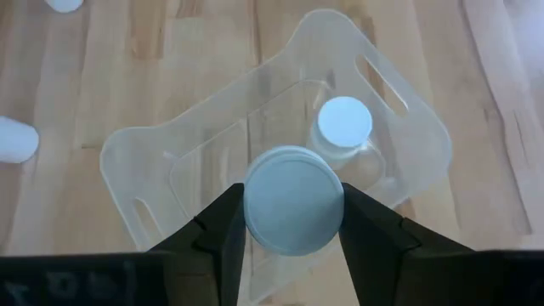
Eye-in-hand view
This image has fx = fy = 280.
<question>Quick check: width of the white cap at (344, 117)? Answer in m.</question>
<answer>0.036 m.</answer>
